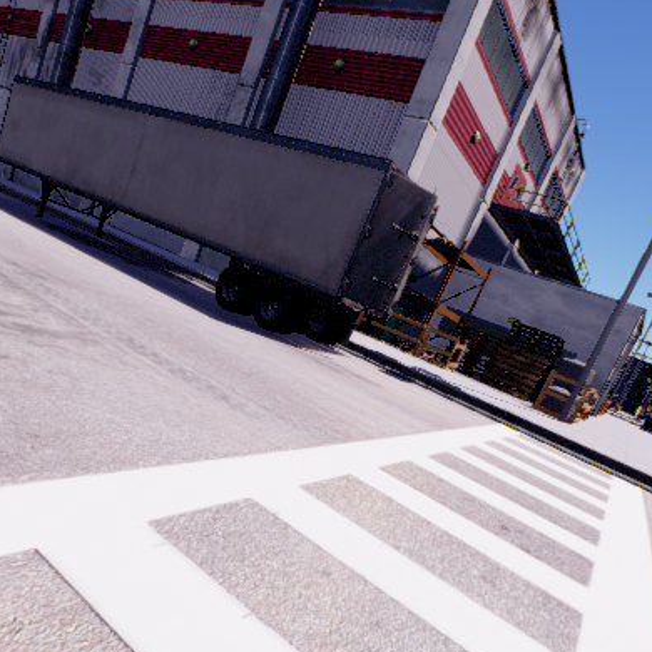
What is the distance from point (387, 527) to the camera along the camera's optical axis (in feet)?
11.6

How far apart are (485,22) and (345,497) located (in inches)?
839

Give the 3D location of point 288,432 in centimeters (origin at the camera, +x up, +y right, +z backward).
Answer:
(-99, -35, -482)

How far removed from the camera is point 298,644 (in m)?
1.98

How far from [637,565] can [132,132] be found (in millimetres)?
15041

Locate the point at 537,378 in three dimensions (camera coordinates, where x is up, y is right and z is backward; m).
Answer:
(-2.20, 8.24, -21.49)

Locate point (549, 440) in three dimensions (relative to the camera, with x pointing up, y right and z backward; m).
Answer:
(-2.58, 4.87, -11.85)

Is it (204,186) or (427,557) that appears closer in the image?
(427,557)

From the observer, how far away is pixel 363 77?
2097cm

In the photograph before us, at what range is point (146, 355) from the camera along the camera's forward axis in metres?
5.52

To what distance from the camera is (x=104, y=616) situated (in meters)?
1.72

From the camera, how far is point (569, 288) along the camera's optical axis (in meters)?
24.1

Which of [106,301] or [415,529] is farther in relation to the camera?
[106,301]

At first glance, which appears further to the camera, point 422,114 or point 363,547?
point 422,114

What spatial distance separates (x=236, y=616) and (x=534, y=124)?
30956mm

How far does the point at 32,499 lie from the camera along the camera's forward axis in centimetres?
222

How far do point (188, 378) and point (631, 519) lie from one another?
6183 mm

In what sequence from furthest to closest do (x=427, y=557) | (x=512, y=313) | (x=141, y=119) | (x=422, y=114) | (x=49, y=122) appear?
(x=512, y=313)
(x=422, y=114)
(x=49, y=122)
(x=141, y=119)
(x=427, y=557)

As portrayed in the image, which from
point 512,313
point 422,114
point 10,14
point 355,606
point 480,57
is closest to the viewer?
point 355,606

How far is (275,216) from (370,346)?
16.3 ft

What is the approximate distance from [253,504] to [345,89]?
20.7 meters

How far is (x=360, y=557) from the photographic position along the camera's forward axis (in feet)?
9.64

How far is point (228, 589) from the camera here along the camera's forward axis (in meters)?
2.15
